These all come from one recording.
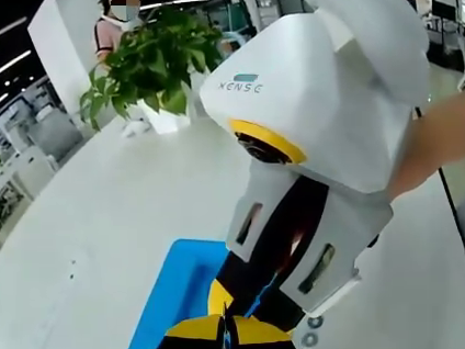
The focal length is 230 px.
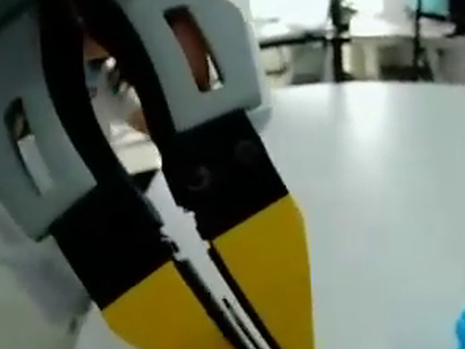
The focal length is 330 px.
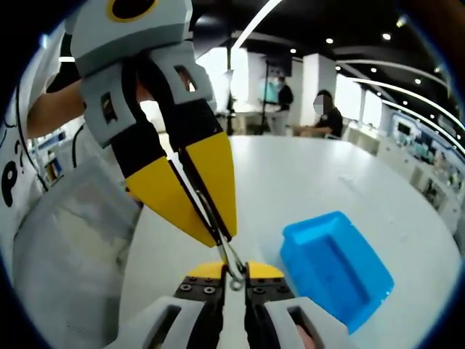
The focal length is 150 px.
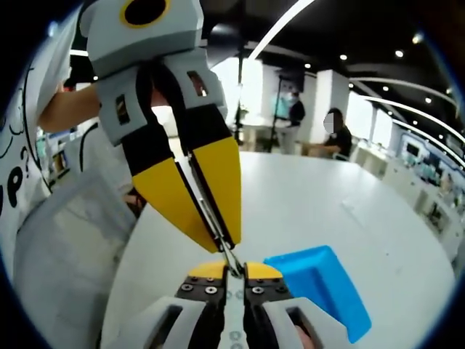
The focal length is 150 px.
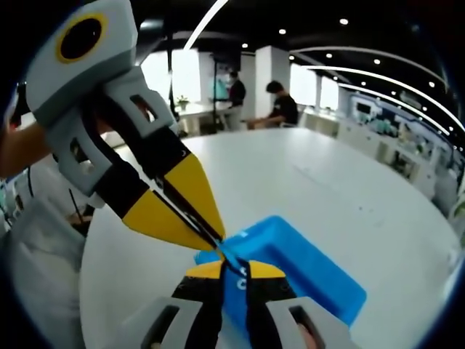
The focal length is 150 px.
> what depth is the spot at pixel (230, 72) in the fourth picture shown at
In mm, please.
I'd estimate 2656 millimetres.
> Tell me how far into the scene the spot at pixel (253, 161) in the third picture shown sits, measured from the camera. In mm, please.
Roughly 493 millimetres.
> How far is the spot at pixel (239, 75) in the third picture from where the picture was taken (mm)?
Roughly 2845 millimetres.
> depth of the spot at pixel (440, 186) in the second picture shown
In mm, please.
285 millimetres.
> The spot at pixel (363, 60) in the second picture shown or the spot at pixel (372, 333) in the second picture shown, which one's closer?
The spot at pixel (372, 333) in the second picture shown, it seems.
